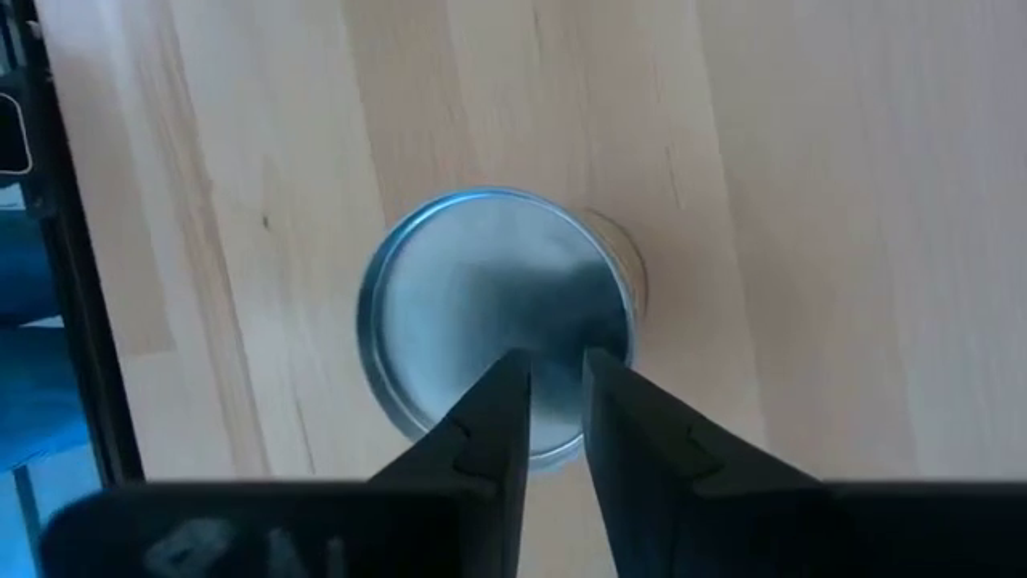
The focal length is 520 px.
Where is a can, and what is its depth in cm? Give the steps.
Position in the image: (504, 272)
Edge pixels: (361, 287), (632, 358)
Apparent size = √((632 − 361)² + (358 − 287)²) = 280 px
Real size ≈ 6.7 cm
Depth = focal length × real size / apparent size = 520 × 6.7 / 280 = 12.4 cm
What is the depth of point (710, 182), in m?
0.19
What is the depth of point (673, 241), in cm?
19.7
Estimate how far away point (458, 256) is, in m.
0.12
